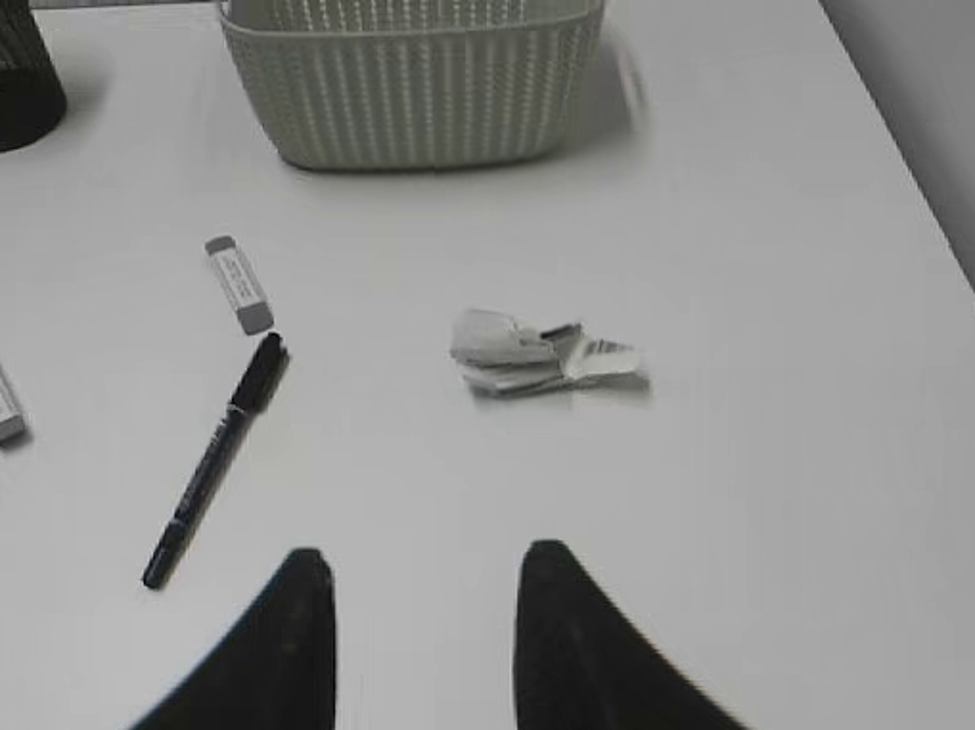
[request] Check whether the pen at (211, 462) sits less than 60 centimetres away from the jaw tips.
[reply] yes
[request] Does the ray from the fingers go within 2 centimetres of the basket at (397, 87)?
[reply] no
[request] Does reaching the paper at (537, 351) mean moving the hand left or right?
[reply] right
